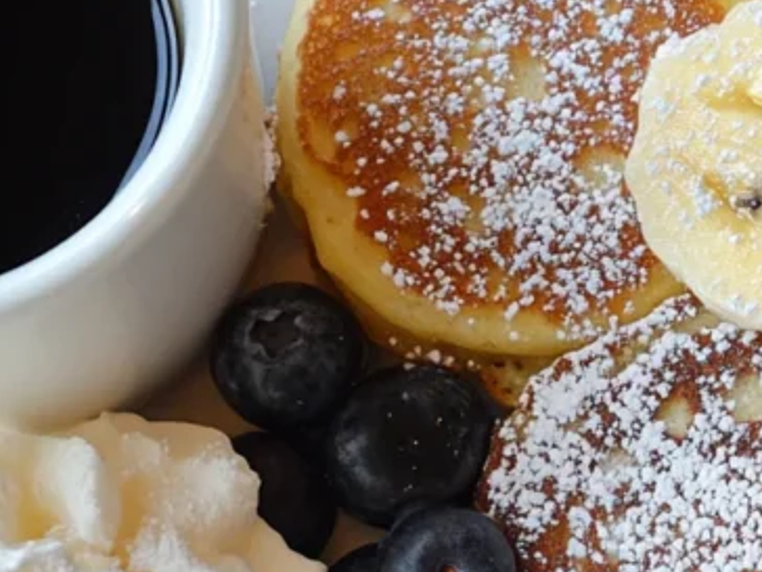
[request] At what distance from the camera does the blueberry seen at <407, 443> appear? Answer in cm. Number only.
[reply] 27.8
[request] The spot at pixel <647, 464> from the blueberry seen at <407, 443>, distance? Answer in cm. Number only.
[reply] 2.3
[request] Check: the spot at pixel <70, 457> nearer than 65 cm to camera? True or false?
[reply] True.
